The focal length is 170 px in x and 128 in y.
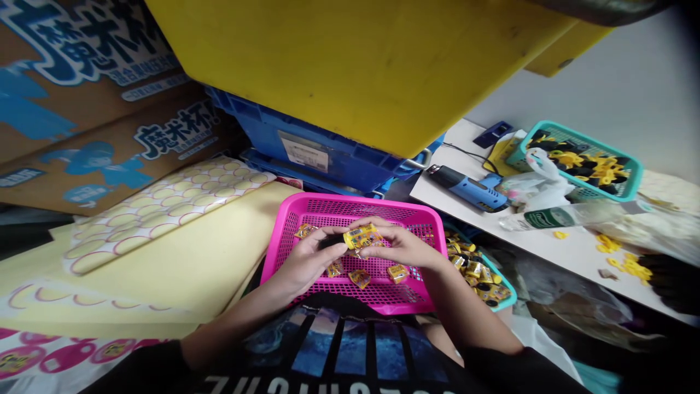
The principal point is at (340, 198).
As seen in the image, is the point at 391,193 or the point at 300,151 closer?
the point at 300,151

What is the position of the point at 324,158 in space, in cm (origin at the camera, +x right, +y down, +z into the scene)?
(-3.4, -11.6, 37.1)

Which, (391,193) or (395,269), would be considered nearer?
(395,269)

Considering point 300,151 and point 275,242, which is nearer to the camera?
point 275,242

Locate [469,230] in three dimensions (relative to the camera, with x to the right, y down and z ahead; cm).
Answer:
(49.1, 15.8, 64.8)

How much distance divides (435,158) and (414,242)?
21.46 inches

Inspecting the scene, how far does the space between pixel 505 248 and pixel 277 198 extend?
88.8 centimetres

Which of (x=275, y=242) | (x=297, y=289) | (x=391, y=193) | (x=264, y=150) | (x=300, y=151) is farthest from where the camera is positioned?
(x=391, y=193)

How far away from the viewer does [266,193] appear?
1.413ft

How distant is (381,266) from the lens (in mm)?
412

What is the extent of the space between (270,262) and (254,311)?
0.09 meters

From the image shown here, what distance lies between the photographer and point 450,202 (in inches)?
20.52

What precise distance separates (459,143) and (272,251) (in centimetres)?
78.4

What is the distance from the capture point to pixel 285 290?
211 mm

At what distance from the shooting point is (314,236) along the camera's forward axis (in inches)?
10.00

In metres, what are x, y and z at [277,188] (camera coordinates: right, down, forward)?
(-0.164, -0.036, 0.452)

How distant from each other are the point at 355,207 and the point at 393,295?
0.25m

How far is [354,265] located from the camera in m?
0.40

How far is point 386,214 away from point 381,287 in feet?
0.70

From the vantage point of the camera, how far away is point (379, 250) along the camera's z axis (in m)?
0.23

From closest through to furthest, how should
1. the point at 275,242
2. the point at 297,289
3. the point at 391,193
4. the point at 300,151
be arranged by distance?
the point at 297,289
the point at 275,242
the point at 300,151
the point at 391,193

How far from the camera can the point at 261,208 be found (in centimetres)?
39.9

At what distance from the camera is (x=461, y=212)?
51.8 cm
